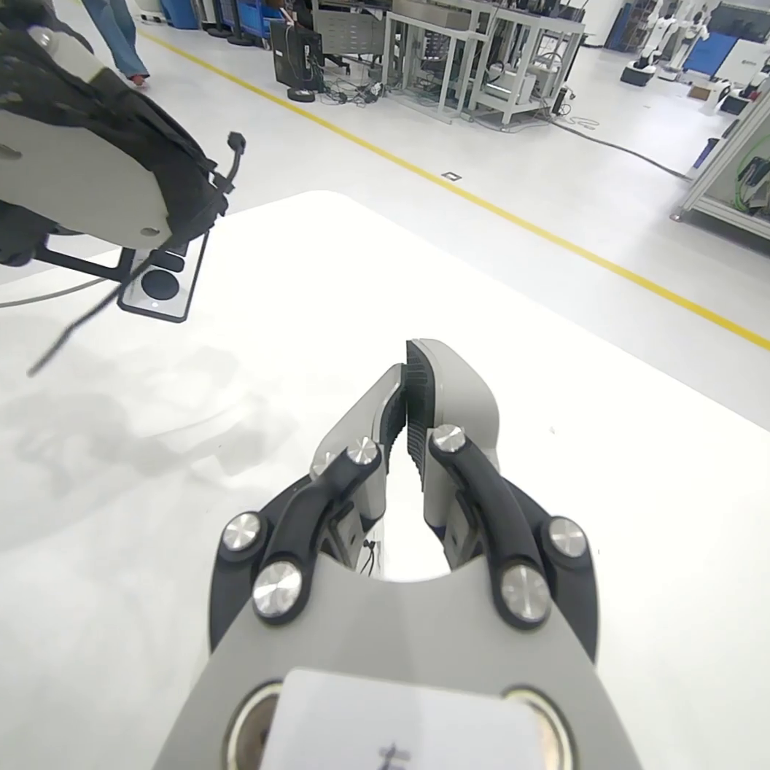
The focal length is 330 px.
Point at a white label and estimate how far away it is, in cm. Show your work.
Position in the image: (332, 720)
Edge pixels: (273, 719), (535, 719)
Size in the image = 535 - 273 = 262 px
Real size ~ 3.5 cm
Depth = focal length * real size / size in the image = 330 * 3.5 / 262 = 4.4 cm
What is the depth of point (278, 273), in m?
0.418
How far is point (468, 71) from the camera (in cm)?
312.3
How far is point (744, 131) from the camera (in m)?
2.051
